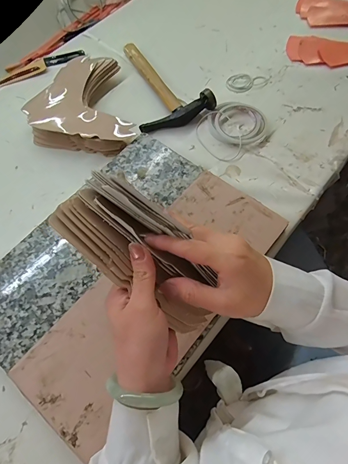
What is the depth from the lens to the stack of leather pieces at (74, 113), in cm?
54.9
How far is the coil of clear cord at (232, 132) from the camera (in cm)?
53.7
